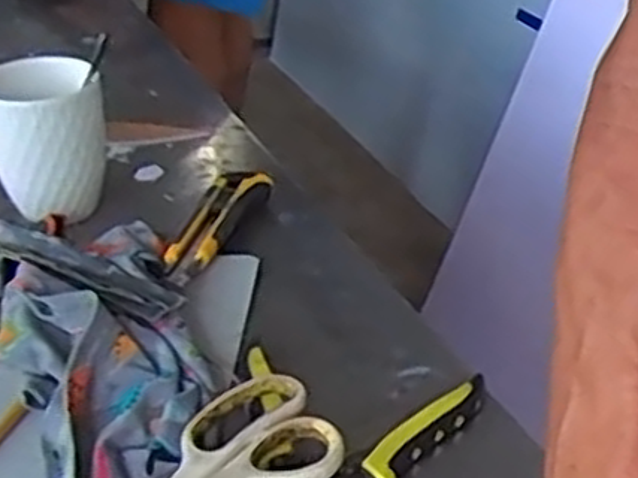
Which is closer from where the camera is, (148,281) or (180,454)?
(180,454)

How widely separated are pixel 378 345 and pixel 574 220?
25.2 centimetres

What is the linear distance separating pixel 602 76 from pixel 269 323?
0.302 meters

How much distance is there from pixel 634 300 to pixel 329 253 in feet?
1.235

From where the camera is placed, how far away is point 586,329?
1.167 feet

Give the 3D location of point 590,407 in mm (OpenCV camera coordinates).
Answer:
(93, 58, 344)

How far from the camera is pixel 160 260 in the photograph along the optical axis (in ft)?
2.128

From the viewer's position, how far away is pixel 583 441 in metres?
0.340

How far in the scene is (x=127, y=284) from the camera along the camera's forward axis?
0.601 meters

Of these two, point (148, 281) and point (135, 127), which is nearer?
point (148, 281)

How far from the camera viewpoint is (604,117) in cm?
37.2

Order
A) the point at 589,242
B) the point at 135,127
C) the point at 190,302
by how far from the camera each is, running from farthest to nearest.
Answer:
the point at 135,127 → the point at 190,302 → the point at 589,242

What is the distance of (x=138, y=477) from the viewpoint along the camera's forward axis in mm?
488

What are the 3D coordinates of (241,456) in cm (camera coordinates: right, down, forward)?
(-3.8, 10.6, 49.0)

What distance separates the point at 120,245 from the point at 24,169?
0.294ft

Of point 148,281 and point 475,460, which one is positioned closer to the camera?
point 475,460

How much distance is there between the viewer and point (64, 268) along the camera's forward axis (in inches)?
24.04

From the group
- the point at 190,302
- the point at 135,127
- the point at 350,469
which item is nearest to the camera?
the point at 350,469

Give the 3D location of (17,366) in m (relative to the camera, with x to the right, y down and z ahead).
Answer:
(-0.161, 0.068, 0.542)

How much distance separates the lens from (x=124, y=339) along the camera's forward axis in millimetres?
558

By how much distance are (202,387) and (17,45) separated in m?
0.706

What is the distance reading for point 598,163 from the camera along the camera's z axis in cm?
36.8

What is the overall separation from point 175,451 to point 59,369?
8.9 centimetres
